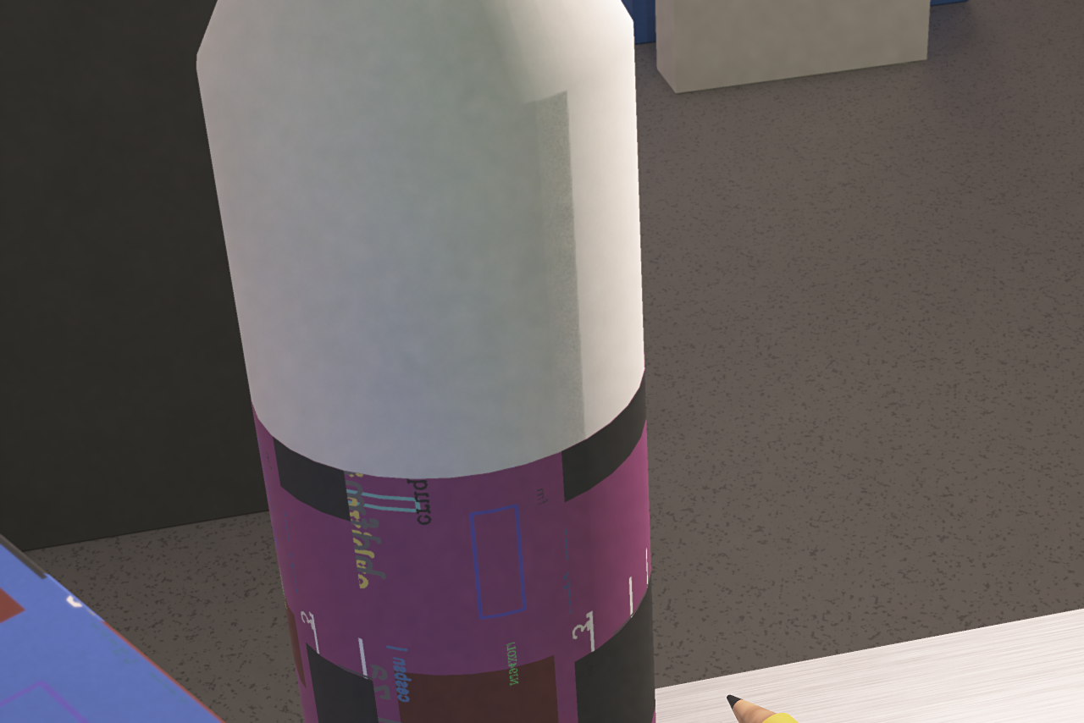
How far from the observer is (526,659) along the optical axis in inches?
15.06

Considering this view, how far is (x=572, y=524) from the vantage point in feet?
1.22

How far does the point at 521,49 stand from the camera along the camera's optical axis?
32.1 centimetres

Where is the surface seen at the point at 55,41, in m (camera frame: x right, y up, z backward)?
(-0.407, 0.268, -1.468)

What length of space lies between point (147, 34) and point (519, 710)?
1.19 metres

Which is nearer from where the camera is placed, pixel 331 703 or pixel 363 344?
pixel 363 344

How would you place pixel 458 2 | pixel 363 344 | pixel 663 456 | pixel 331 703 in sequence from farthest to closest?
pixel 663 456 > pixel 331 703 > pixel 363 344 > pixel 458 2

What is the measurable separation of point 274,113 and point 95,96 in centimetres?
123.5

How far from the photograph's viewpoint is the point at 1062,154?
236.0 cm

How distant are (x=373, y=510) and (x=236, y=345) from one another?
130.6 centimetres

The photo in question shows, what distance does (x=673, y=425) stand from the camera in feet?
6.03

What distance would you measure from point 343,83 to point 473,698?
0.14m

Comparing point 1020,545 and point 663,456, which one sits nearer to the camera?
point 1020,545

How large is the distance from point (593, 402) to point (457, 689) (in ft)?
0.24

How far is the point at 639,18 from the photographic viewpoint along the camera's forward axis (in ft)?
9.14

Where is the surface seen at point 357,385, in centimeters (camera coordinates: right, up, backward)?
(-3.6, -0.5, -34.7)

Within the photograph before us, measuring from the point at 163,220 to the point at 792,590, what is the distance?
2.153ft

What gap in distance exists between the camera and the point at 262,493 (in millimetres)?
1728

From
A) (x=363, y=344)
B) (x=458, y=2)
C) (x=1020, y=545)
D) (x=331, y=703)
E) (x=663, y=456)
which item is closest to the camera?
(x=458, y=2)

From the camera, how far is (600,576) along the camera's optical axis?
0.39 m

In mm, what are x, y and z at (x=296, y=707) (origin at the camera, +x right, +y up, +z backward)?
(-208, -294, -1491)

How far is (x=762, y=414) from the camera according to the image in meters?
1.85
